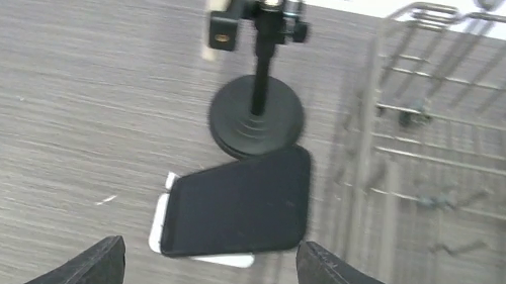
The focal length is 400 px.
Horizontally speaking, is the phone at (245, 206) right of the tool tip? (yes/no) Yes.
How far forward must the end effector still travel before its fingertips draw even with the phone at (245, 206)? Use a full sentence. Along where the gripper points, the separation between its tips and the phone at (245, 206) is 0.100 m.
